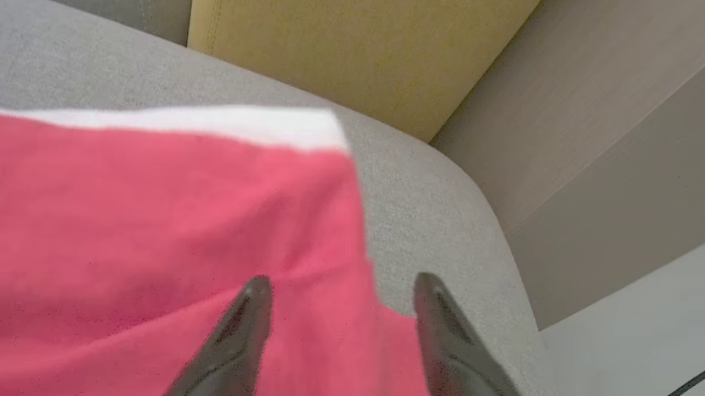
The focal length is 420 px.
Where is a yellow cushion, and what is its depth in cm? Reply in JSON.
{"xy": [367, 8], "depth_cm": 37.1}
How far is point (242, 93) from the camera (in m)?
0.296
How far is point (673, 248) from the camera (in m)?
0.433
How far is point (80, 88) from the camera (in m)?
0.225
